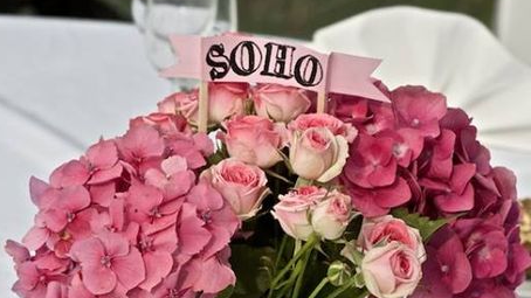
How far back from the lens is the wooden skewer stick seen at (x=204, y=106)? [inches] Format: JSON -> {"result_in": 45.9}
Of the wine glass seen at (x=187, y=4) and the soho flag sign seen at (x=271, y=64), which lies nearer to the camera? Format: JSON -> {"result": "soho flag sign"}
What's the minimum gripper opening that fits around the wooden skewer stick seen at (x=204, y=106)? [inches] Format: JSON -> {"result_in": 0.2}
